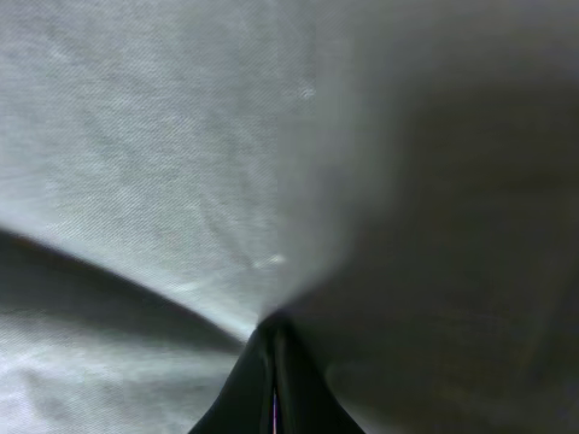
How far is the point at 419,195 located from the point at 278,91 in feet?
0.115

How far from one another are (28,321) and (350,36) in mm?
116

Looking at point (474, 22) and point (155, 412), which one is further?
point (155, 412)

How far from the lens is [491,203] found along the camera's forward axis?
73mm

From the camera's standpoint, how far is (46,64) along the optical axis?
0.090m

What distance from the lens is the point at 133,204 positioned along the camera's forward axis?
0.097 m

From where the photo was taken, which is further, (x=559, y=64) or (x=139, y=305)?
(x=139, y=305)

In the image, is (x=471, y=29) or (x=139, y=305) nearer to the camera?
(x=471, y=29)

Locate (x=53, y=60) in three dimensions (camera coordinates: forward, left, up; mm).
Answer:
(90, 56, 37)

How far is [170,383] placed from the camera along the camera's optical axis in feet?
0.352

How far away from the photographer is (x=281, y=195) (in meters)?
0.086

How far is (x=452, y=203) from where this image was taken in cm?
7.5

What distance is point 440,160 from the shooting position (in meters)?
0.074

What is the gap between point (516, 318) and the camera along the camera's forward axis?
7.8 cm

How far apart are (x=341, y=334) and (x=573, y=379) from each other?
4.6 cm

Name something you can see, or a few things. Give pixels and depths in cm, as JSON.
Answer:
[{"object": "cloth", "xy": [133, 157], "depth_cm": 9.3}]

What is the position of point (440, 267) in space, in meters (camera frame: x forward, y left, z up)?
(0.080, -0.030, -0.010)
